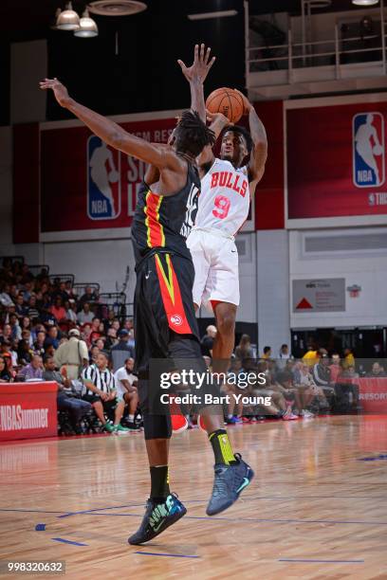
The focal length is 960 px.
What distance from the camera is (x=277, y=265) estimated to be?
86.9 feet

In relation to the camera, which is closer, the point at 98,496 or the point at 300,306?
the point at 98,496

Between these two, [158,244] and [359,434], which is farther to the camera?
[359,434]

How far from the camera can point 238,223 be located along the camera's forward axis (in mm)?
7016

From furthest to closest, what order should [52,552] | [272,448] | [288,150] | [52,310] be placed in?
[288,150] → [52,310] → [272,448] → [52,552]

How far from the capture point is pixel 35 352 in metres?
17.7

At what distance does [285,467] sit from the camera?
9.19m

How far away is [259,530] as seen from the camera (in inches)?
211

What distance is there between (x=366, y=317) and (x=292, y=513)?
20371 mm

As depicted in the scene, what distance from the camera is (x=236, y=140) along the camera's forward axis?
6.88 meters

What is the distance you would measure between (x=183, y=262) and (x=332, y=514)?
1.90 metres

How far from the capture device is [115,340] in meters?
20.5

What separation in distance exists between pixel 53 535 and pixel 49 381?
10.1 meters

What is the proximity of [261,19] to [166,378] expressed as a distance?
22.2 m

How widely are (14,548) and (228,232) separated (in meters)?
2.94

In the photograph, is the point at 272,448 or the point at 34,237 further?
the point at 34,237

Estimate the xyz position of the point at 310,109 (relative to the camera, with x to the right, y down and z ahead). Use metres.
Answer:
(3.22, -4.96, 26.42)

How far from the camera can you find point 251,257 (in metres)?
26.9

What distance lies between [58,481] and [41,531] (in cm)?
301

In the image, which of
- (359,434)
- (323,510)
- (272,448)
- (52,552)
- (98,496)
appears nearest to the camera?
(52,552)

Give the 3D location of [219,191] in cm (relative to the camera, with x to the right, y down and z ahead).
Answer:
(19, -70, 684)

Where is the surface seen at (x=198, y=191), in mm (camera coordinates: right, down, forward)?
(29, -549, 5387)

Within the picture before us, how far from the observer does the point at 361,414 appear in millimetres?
20016
